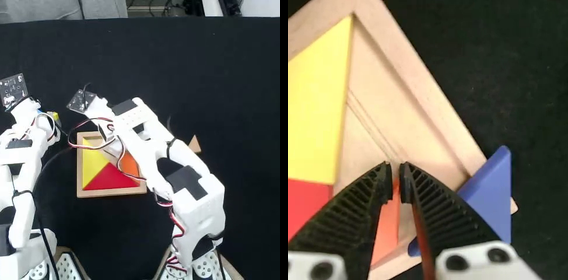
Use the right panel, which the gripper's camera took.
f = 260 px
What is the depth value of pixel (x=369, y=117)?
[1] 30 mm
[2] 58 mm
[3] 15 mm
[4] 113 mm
[4]
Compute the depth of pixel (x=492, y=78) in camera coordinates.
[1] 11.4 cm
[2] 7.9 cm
[1]
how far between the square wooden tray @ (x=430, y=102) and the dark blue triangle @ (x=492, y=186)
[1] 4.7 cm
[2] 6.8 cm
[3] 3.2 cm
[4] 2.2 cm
[1]
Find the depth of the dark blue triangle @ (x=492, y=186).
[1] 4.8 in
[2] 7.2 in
[1]
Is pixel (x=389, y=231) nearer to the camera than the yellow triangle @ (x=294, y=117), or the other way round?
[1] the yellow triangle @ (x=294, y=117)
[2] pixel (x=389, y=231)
[1]
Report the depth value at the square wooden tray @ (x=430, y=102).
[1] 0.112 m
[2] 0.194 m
[1]
